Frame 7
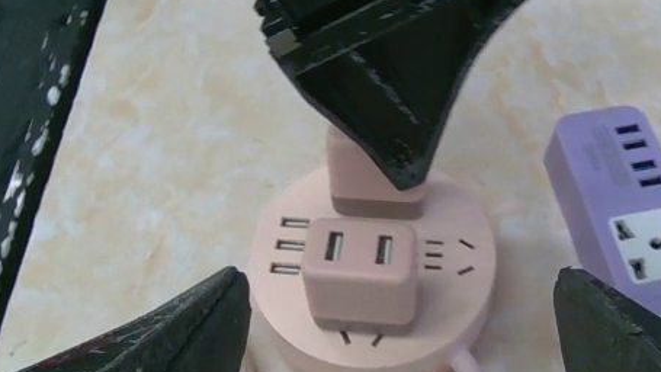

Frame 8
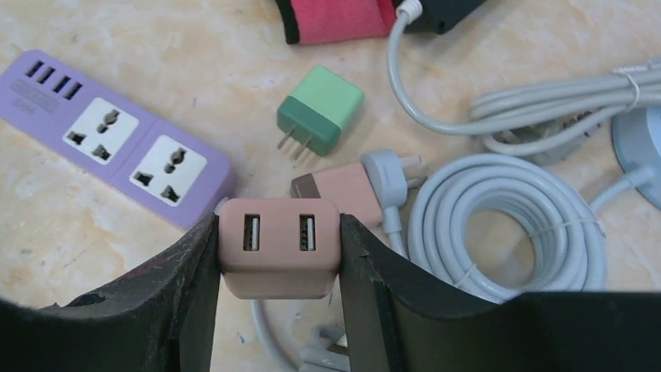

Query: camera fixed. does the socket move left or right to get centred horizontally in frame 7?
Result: left
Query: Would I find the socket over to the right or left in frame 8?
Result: left
